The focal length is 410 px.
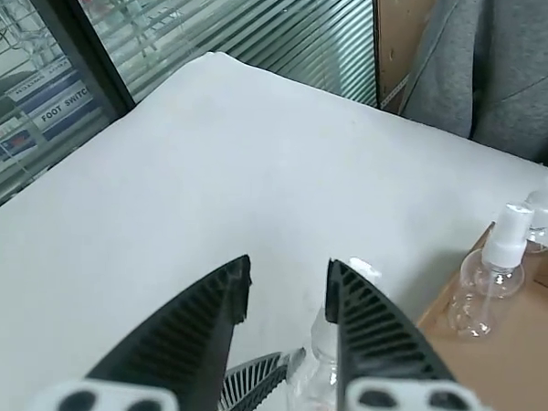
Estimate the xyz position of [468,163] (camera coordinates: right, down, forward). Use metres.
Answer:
(0.208, -0.045, 0.438)

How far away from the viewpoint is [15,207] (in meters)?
0.535

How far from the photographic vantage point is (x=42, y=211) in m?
0.521

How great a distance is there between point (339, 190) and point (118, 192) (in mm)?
273

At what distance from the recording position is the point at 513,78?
0.397m

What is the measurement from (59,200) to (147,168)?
11.6 cm

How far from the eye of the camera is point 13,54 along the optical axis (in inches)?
21.64

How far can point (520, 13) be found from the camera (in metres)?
0.349

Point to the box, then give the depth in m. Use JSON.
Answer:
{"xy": [441, 310], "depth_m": 0.354}

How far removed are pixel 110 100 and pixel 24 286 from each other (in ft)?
1.035

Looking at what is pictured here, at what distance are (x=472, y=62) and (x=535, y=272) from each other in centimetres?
21.8

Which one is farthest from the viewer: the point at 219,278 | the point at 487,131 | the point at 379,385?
the point at 487,131

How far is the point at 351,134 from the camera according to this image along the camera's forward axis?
19.43 inches

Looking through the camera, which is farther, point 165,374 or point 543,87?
point 543,87

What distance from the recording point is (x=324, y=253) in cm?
41.5

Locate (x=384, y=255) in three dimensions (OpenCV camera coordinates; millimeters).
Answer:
(108, 49, 402)

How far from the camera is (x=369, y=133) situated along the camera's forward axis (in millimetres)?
488

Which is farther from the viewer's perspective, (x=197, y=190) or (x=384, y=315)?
(x=197, y=190)
